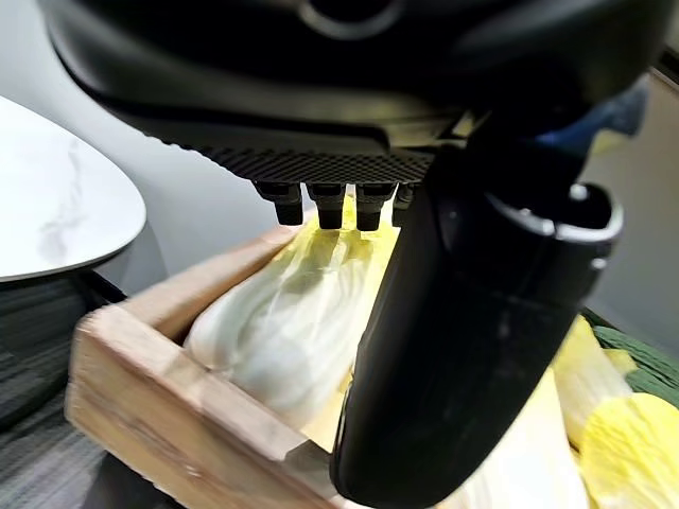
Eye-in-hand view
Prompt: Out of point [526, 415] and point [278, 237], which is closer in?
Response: Point [526, 415]

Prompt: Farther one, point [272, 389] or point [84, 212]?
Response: Point [84, 212]

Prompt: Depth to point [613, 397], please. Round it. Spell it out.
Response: Twenty-five centimetres

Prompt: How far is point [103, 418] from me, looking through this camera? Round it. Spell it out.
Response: Twelve centimetres

